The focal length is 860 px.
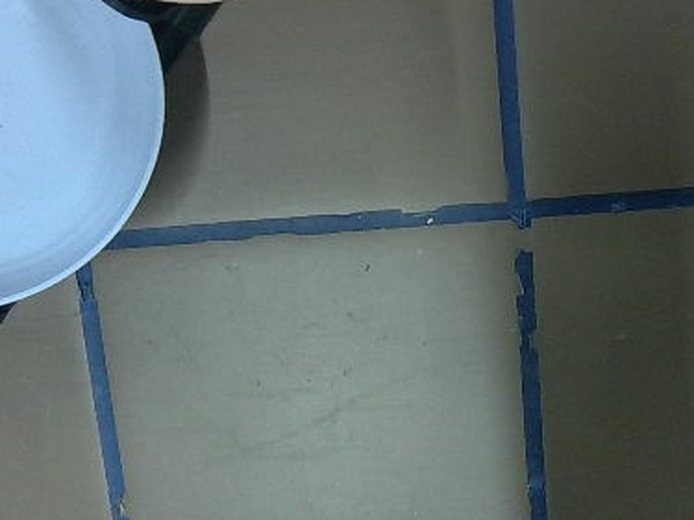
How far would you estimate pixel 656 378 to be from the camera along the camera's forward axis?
1.497 feet

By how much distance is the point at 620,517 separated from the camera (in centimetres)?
47.0

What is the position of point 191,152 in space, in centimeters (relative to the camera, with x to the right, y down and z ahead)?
(-8.2, -5.7, 47.5)

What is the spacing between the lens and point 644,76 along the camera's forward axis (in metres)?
0.435

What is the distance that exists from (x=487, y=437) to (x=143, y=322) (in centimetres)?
20.3

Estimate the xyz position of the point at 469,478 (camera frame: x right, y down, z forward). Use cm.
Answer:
(6.9, 12.5, 47.9)

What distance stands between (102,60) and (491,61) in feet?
0.639

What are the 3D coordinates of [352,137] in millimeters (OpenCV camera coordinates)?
(3, -65, 461)

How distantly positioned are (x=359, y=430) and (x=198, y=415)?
0.301ft

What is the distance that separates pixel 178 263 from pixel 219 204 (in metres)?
0.040

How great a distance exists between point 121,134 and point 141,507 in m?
0.216

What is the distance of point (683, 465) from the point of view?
1.512 feet

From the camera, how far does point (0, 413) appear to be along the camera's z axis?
512 millimetres

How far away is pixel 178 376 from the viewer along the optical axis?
49.4cm

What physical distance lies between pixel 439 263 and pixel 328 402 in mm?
101

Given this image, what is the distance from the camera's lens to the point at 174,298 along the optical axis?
0.488m

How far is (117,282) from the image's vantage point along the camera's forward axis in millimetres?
491

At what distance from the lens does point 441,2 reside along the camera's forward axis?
1.460 feet
